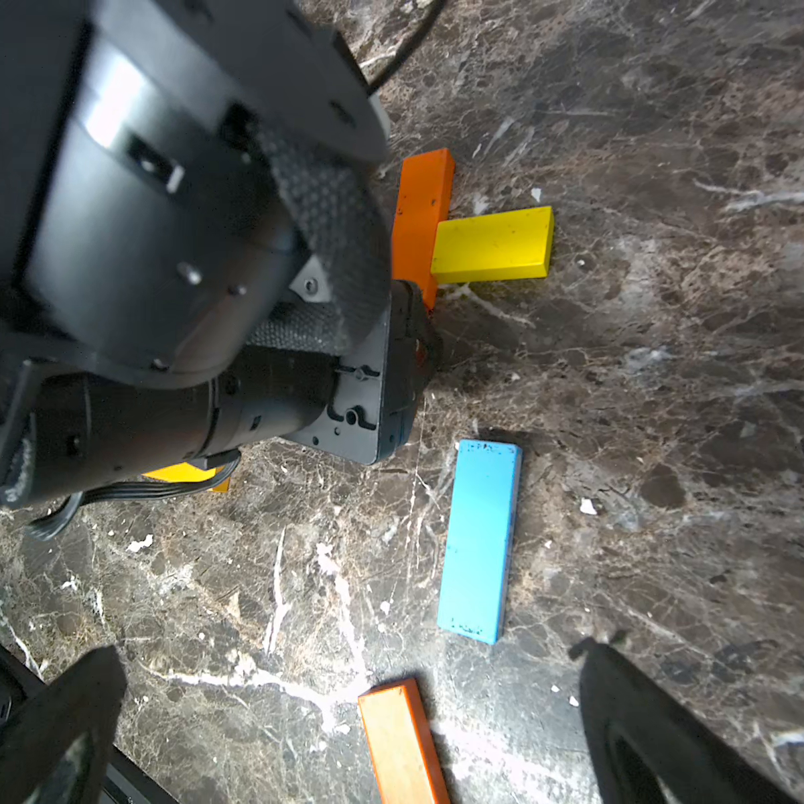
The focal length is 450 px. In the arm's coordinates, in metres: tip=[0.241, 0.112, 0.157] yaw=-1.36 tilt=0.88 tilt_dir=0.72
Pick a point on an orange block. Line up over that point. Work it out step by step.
Orange block: at (403, 755)
Spot straight below the gripper: (495, 607)
Offset right in the picture ≈ -0.050 m
Offset up in the picture ≈ -0.066 m
Picture right, in the arm's axes = (cos(yaw), sin(yaw)) = (cos(-1.36), sin(-1.36)) = (0.209, -0.978)
Picture up, in the arm's axes = (-sin(yaw), cos(yaw)) = (0.978, 0.209)
Move = offset right × picture right + offset up × picture up = -0.050 × (0.209, -0.978) + (-0.066) × (0.978, 0.209) = (-0.075, 0.035) m
Goal = tip + move = (0.241, 0.112) + (-0.075, 0.035) = (0.166, 0.147) m
Length of the move = √((-0.075)² + 0.035²) = 0.083 m
Lined up already (within 0.02 m)? 0.083 ≥ 0.02, so no
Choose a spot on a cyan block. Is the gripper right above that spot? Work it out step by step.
Cyan block: at (488, 464)
Spot straight below the gripper: (495, 607)
Offset right in the picture ≈ 0.002 m
Offset up in the picture ≈ 0.061 m
Picture right, in the arm's axes = (cos(yaw), sin(yaw)) = (cos(-1.36), sin(-1.36)) = (0.209, -0.978)
Picture up, in the arm's axes = (-sin(yaw), cos(yaw)) = (0.978, 0.209)
Move = offset right × picture right + offset up × picture up = 0.002 × (0.209, -0.978) + 0.061 × (0.978, 0.209) = (0.060, 0.011) m
Goal = tip + move = (0.241, 0.112) + (0.060, 0.011) = (0.301, 0.123) m
Length of the move = √(0.060² + 0.011²) = 0.061 m
Lined up (within 0.02 m)? 0.061 ≥ 0.02, so no
